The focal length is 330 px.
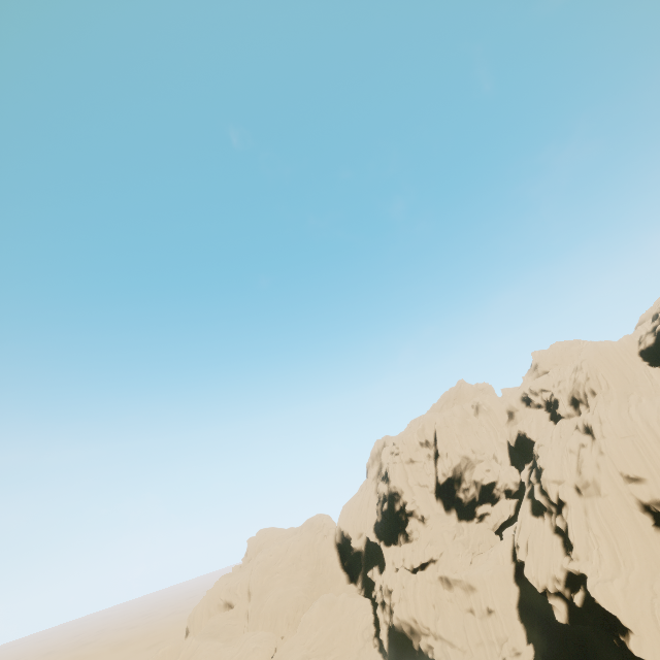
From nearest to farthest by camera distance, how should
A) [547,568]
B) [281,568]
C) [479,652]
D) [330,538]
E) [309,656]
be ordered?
[547,568]
[479,652]
[309,656]
[281,568]
[330,538]

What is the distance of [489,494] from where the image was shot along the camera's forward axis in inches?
2325

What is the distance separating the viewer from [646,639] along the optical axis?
2820 centimetres

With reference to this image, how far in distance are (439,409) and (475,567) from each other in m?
32.0

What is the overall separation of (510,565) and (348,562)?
40.1 m

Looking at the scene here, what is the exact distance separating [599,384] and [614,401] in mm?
4157

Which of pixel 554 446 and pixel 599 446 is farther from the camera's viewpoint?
pixel 554 446

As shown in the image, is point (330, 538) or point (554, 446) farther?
point (330, 538)

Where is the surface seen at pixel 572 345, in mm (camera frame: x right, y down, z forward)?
(52298, 3442, 71062)

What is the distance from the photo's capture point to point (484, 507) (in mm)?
58375

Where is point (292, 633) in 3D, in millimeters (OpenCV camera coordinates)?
(-7086, 57174, 62125)

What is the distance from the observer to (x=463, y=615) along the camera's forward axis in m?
46.1

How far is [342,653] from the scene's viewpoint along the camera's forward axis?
2143 inches

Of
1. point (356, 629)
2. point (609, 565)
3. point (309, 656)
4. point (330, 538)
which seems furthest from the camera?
point (330, 538)

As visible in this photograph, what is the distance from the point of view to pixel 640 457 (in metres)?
37.2

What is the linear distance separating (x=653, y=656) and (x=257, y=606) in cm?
6296

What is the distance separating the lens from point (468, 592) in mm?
46438

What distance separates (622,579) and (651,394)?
78.6 feet

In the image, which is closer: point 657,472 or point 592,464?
point 657,472

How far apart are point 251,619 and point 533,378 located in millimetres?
76786

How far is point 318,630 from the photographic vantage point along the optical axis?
190ft

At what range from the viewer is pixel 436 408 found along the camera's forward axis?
7825 cm

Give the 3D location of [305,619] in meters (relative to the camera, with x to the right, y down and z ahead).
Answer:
(-4.40, 52.57, 59.97)
